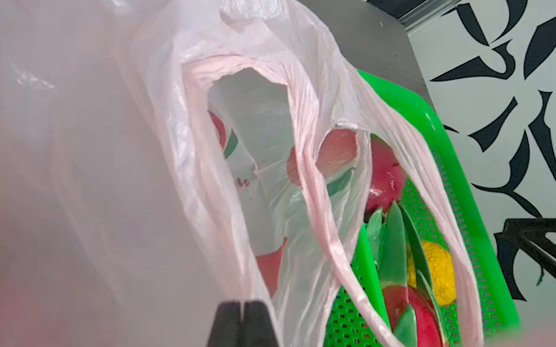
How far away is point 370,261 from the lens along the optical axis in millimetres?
332

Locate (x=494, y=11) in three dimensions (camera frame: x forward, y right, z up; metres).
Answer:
(0.831, 0.454, 0.326)

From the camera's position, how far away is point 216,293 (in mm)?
172

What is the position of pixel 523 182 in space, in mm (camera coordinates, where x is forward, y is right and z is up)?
(802, 461, -8)

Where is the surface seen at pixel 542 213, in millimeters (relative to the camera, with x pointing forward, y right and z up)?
(782, 477, -59)

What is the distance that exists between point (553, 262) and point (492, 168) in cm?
50.6

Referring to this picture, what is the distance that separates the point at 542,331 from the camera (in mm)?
125

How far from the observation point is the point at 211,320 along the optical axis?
17.3 centimetres

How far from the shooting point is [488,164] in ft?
2.76

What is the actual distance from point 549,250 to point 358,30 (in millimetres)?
463

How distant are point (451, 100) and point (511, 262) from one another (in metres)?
0.32

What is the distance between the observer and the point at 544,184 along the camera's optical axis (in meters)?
0.78

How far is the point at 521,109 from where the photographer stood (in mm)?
801

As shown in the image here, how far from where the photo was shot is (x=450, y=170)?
0.54 meters

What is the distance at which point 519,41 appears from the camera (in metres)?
0.80

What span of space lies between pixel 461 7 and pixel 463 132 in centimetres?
26.5
